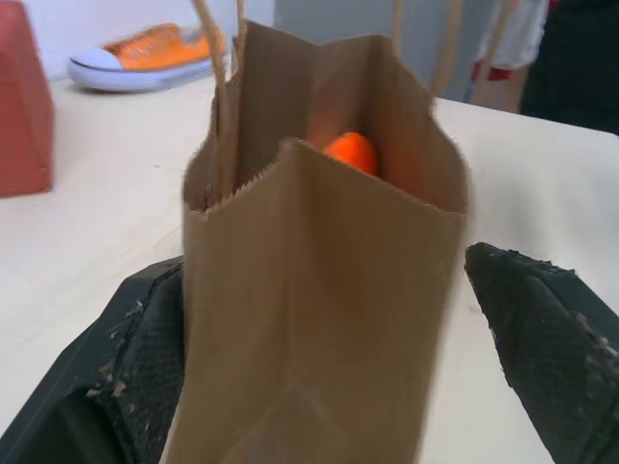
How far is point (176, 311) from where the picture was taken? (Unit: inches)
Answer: About 2.9 inches.
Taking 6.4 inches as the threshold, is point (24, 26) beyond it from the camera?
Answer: Yes.
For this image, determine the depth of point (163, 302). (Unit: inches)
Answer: About 2.8 inches.
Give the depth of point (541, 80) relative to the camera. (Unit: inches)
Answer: About 34.4 inches.
